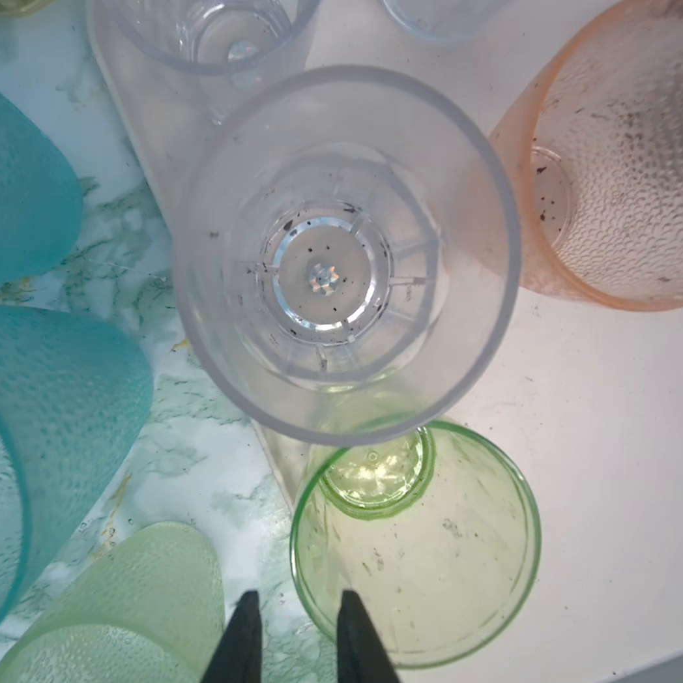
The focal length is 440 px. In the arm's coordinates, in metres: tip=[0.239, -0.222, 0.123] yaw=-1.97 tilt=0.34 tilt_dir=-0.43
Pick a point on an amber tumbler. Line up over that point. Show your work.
Amber tumbler: pixel (653, 139)
Where the gripper would land: (290, 531)
Offset right in the image ≈ 0.120 m
Offset up in the image ≈ 0.112 m
Image right, in the arm's axes = (cos(yaw), sin(yaw)) = (cos(-1.97), sin(-1.97)) = (-0.389, -0.921)
Image up, in the arm's axes = (-sin(yaw), cos(yaw)) = (0.921, -0.389)
Move = offset right · image right + offset up · image up = 0.120 · (-0.389, -0.921) + 0.112 · (0.921, -0.389) = (0.056, -0.154) m
Goal = tip + move = (0.239, -0.222) + (0.056, -0.154) = (0.295, -0.376) m
Length of the move = √(0.056² + (-0.154)²) = 0.164 m
Lined up already (within 0.02 m)? 0.164 ≥ 0.02, so no
